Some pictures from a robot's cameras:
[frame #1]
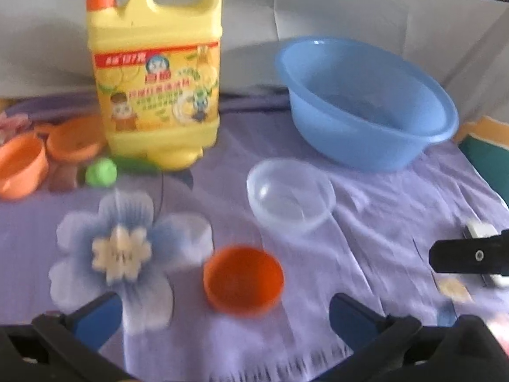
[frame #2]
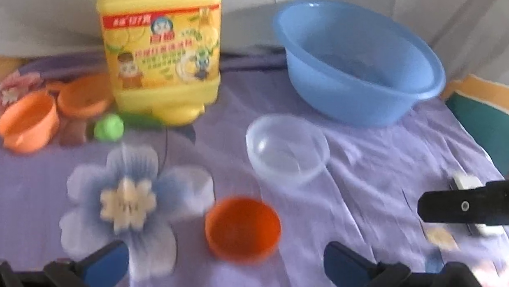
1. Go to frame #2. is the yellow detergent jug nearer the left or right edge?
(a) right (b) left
b
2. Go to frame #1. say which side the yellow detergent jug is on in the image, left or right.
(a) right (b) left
b
